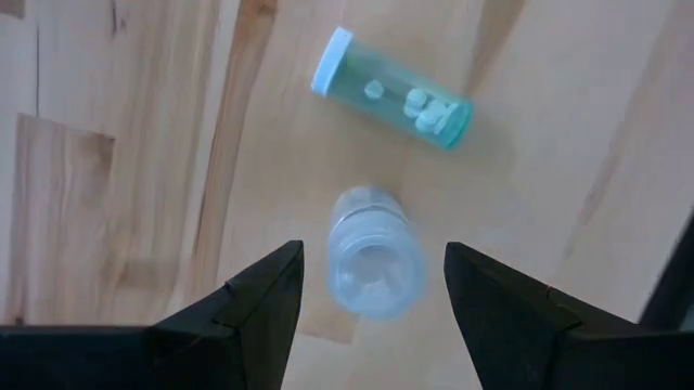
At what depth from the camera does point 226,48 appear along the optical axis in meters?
0.15

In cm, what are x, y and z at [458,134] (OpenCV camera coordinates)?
(4.4, -2.6, 14.2)

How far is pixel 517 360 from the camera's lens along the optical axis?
0.229ft

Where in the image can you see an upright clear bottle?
(371, 251)

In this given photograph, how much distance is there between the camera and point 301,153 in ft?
0.53

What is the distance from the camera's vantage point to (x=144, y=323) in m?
0.18

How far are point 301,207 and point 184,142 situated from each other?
61 mm

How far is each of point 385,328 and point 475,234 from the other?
67mm

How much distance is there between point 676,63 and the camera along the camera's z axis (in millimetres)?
153

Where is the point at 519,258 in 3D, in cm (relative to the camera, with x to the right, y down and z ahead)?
(8.5, 3.0, 17.4)

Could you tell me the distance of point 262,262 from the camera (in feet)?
0.29

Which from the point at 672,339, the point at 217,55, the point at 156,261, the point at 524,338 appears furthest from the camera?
the point at 156,261

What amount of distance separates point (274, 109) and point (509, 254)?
13.2 centimetres

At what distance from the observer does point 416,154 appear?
0.532 feet

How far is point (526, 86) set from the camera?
0.15 meters

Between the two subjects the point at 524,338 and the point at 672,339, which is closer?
the point at 672,339

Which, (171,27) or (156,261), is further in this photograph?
(156,261)

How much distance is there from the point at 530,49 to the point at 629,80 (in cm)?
4.7
